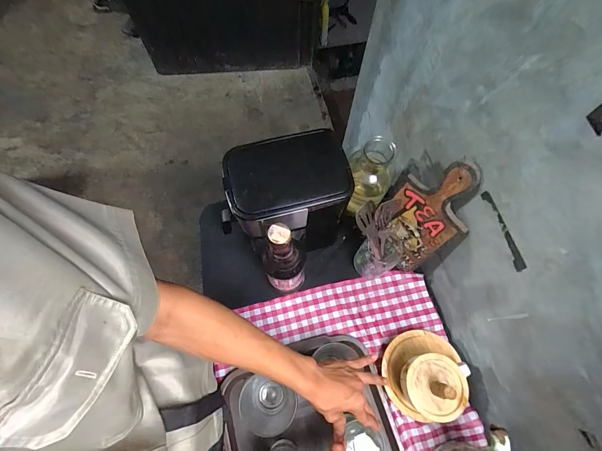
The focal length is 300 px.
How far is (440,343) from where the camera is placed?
0.593m

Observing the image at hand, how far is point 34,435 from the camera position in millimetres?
229

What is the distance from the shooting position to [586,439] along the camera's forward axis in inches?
14.96

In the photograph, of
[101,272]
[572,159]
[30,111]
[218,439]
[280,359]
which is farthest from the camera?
[30,111]

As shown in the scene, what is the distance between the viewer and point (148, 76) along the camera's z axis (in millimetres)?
1540

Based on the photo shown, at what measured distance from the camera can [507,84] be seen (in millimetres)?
387

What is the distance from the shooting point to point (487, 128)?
0.435 m

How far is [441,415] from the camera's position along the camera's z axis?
0.488 m

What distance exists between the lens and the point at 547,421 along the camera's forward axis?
43.9 centimetres

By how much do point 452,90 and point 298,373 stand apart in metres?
0.491

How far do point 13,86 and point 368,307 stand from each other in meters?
1.878

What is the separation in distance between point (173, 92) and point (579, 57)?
1.620 m

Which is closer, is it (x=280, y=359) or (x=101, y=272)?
(x=101, y=272)

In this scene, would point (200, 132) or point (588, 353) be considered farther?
point (200, 132)

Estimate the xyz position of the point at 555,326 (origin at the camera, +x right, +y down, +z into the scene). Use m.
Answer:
(0.328, 0.130, 0.393)

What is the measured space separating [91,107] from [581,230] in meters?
1.825

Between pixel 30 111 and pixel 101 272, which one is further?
pixel 30 111

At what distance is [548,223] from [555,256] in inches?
1.64

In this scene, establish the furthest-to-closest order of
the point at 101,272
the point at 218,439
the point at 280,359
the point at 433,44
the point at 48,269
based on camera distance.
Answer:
the point at 433,44 > the point at 218,439 > the point at 280,359 > the point at 101,272 > the point at 48,269

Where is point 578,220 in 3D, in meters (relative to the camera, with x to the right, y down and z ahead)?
(0.304, -0.006, 0.333)

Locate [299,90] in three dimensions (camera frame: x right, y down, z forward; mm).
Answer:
(-9, -718, 1621)

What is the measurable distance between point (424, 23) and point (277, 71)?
122.0cm

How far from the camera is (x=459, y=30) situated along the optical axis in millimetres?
447
